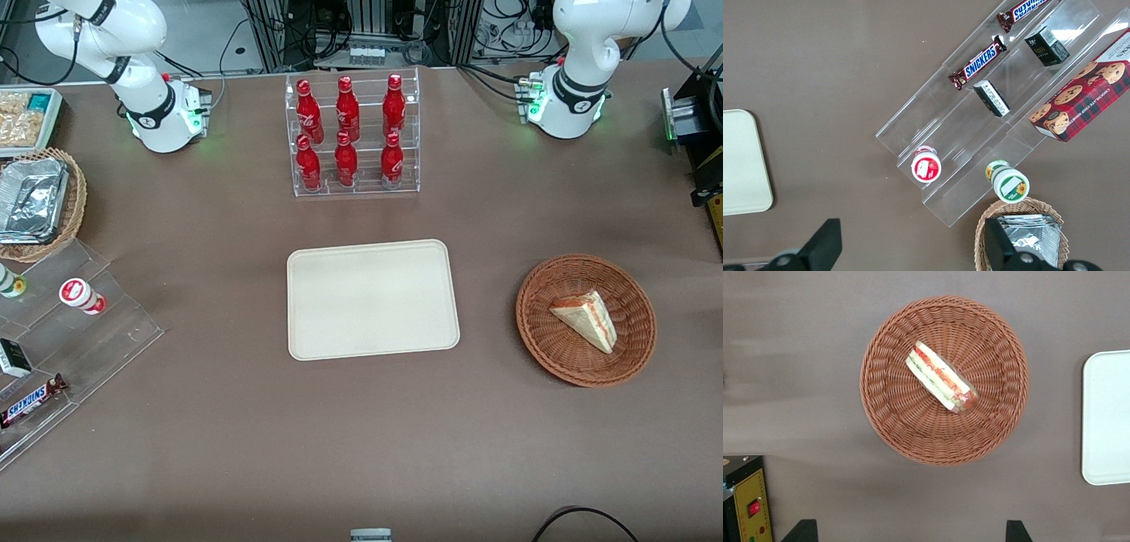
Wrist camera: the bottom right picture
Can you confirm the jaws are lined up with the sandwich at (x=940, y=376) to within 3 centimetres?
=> Nope
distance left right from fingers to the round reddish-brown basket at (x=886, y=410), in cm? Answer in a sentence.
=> Relative to the jaws, the side-to-side position of the round reddish-brown basket at (x=886, y=410) is 8 centimetres to the left.
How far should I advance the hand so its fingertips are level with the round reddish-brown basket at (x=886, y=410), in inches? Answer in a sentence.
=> The forward distance from the fingertips along the gripper's axis to the round reddish-brown basket at (x=886, y=410) is 17 inches.
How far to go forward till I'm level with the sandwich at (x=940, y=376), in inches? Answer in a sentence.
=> Counting only the direction the gripper points, the sandwich at (x=940, y=376) is ahead of the jaw tips by 14 inches.
